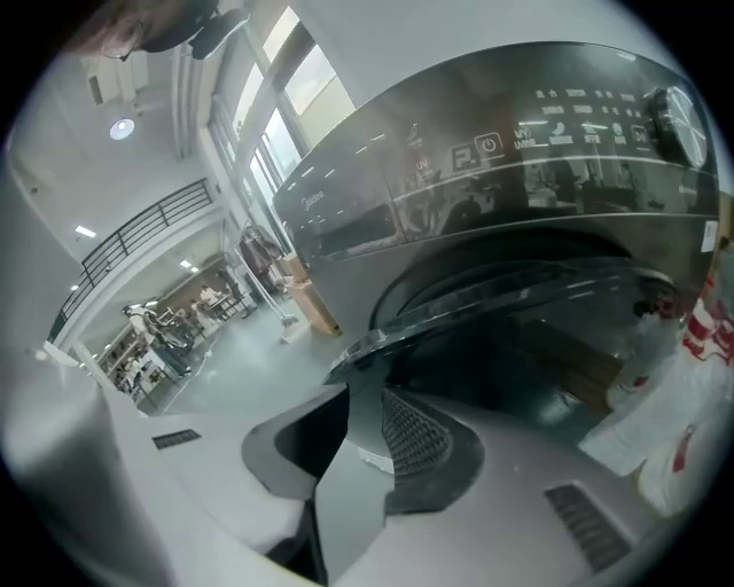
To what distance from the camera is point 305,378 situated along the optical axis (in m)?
1.098

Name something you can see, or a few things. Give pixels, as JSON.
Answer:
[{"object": "round ribbed dial", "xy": [677, 116]}]

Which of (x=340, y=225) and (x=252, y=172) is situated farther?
(x=252, y=172)

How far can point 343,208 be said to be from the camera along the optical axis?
17.4 cm

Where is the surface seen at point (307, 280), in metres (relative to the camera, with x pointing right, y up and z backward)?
(-0.442, 0.113, -1.278)

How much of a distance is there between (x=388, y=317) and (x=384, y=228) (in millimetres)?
127

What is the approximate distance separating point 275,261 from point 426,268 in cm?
347.8

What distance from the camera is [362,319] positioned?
0.946 feet

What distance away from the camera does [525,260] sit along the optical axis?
120 millimetres

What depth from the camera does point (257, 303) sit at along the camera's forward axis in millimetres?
3740

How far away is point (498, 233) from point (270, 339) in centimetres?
221.2

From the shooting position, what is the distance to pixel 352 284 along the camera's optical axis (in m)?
0.248

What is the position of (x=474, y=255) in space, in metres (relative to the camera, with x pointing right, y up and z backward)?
(0.092, 0.034, -0.131)

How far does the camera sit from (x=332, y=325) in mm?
1342

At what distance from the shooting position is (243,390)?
4.026ft

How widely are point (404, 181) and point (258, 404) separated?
1.513 m

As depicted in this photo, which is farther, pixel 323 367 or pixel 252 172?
pixel 252 172

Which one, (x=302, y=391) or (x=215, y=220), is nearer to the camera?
(x=302, y=391)
